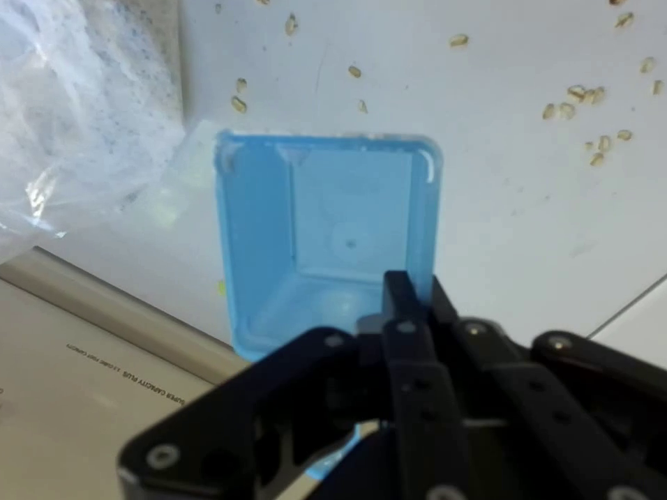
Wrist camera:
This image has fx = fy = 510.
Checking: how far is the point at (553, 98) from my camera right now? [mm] approximately 279 millimeters
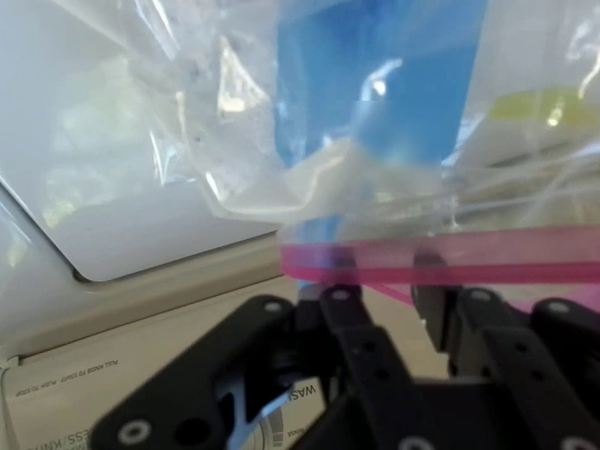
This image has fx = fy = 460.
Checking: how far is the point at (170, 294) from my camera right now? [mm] approximately 318 millimeters
